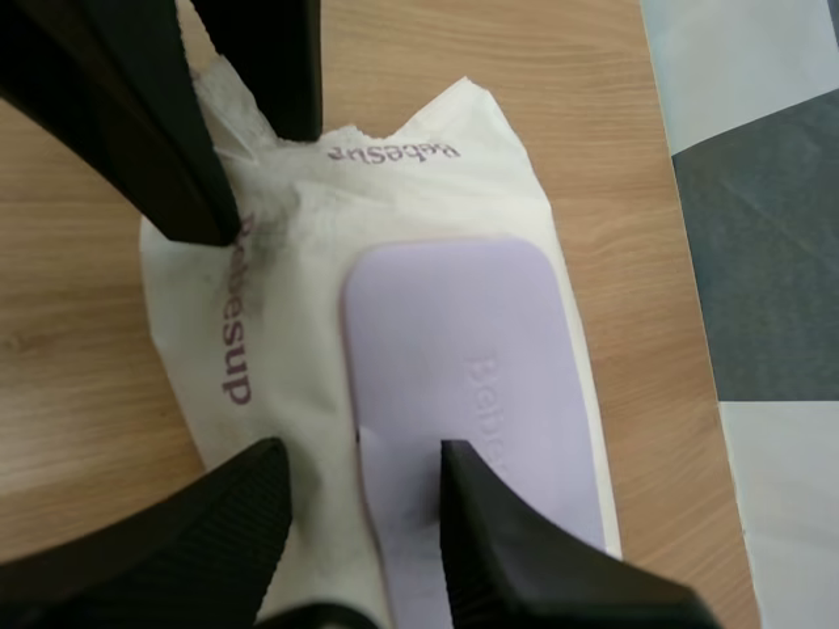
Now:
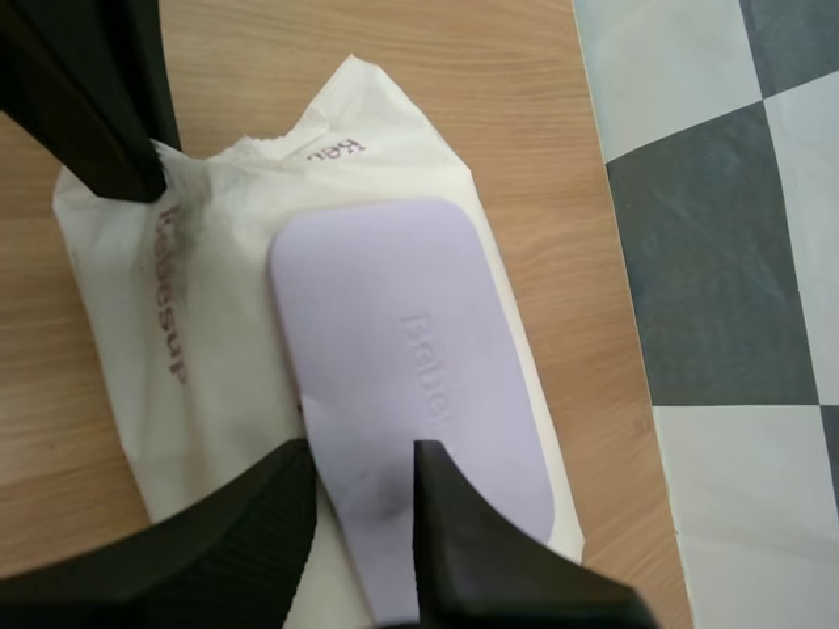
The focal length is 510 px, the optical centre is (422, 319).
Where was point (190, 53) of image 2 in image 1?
hidden
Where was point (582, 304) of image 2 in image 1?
[648, 296]
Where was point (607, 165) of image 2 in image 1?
[674, 157]
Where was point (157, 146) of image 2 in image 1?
moved
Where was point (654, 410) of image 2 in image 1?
[721, 406]
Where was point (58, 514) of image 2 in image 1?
[166, 474]
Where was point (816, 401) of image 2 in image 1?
out of view
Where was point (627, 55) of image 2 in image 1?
[696, 46]
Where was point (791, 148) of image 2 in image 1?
out of view
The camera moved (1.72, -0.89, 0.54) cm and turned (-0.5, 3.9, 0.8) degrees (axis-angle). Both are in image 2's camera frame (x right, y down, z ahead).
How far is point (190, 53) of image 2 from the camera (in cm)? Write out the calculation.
Match in image 1: hidden, so can't triangulate
Estimated depth ~ 18.8 cm
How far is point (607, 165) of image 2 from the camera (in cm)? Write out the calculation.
Match in image 1: (674, 157)
Lens distortion: small
Corrected for the turn = (674, 157) rotated by (0.5, -3.9, -0.8) degrees = (631, 154)
Shift in x = 631 - 607 = 24 px
Pixels from centre = 631 - 422 = 209 px
Depth = (focal length * move right - pixels from centre * move ahead) / shift = (510 * 1.72 - 209 * 0.54) / 24 = (877.2 - 112.86) / 24 = 764.34 / 24 = 31.8 cm
